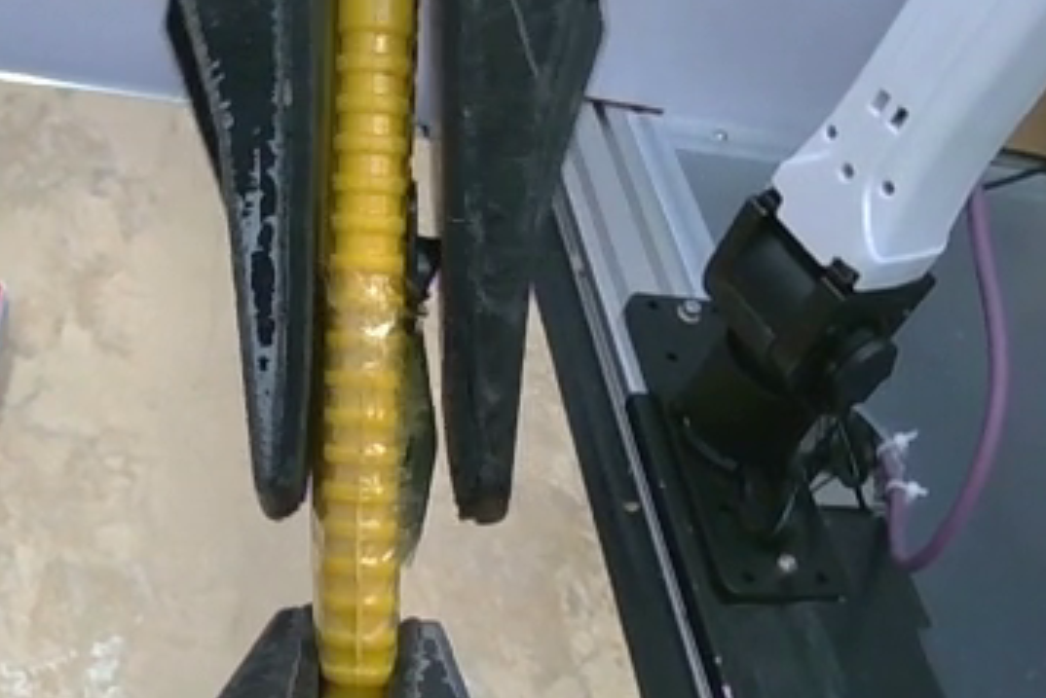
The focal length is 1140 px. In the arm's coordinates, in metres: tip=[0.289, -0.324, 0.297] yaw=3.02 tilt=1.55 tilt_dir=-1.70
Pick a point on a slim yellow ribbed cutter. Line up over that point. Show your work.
Slim yellow ribbed cutter: at (363, 325)
Spot straight below the gripper: (361, 638)
Offset right in the image ~ -0.009 m
Offset up in the image ~ 0.007 m
Image right, in the arm's axes = (cos(yaw), sin(yaw)) = (cos(3.02), sin(3.02)) = (-0.993, 0.121)
Image up, in the arm's axes = (-sin(yaw), cos(yaw)) = (-0.121, -0.993)
Move = offset right * image right + offset up * image up = -0.009 * (-0.993, 0.121) + 0.007 * (-0.121, -0.993) = (0.008, -0.008) m
New position = tip + move = (0.289, -0.324) + (0.008, -0.008) = (0.297, -0.332) m
Length of the move = sqrt(0.008**2 + (-0.008)**2) = 0.011 m
Lined up to begin with (within 0.02 m)? 0.011 < 0.02, so yes
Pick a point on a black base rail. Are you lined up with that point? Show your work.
Black base rail: at (758, 617)
Spot straight below the gripper: (361, 638)
Offset right in the image ~ 0.234 m
Offset up in the image ~ 0.209 m
Image right, in the arm's axes = (cos(yaw), sin(yaw)) = (cos(3.02), sin(3.02)) = (-0.993, 0.121)
Image up, in the arm's axes = (-sin(yaw), cos(yaw)) = (-0.121, -0.993)
Move = offset right * image right + offset up * image up = 0.234 * (-0.993, 0.121) + 0.209 * (-0.121, -0.993) = (-0.258, -0.179) m
New position = tip + move = (0.289, -0.324) + (-0.258, -0.179) = (0.031, -0.503) m
Length of the move = sqrt((-0.258)**2 + (-0.179)**2) = 0.314 m
Lined up (within 0.02 m)? 0.314 >= 0.02, so no
